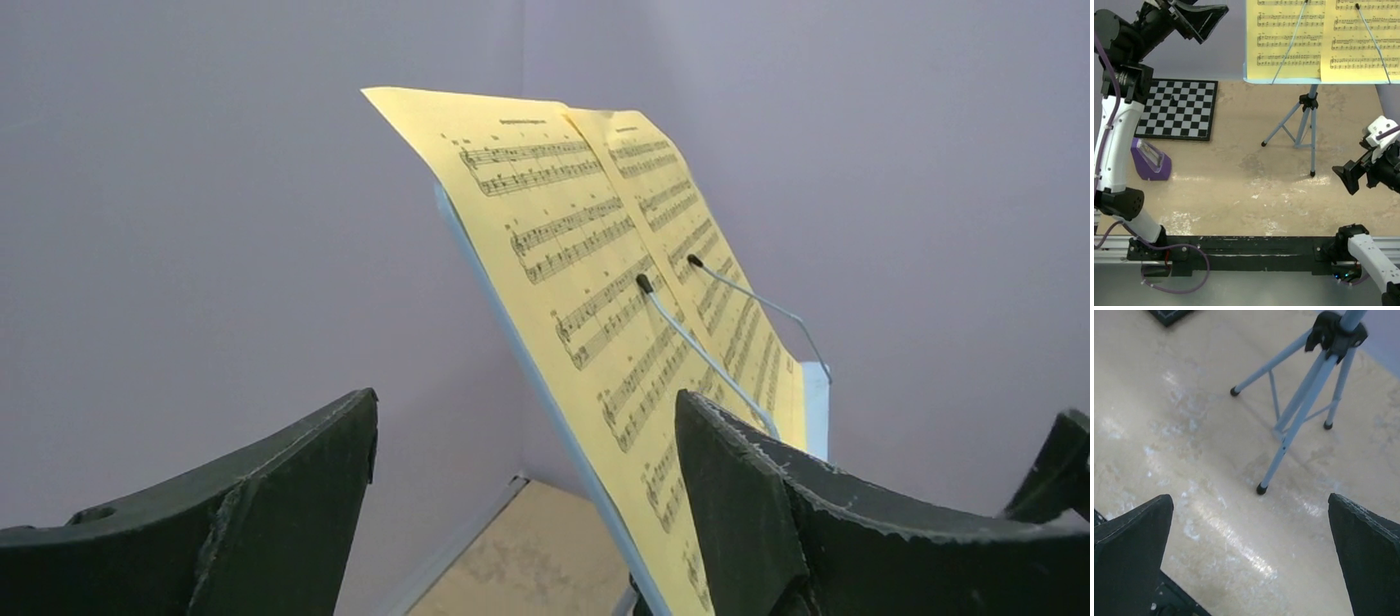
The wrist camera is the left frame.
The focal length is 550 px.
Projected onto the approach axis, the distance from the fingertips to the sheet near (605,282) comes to 5 in.
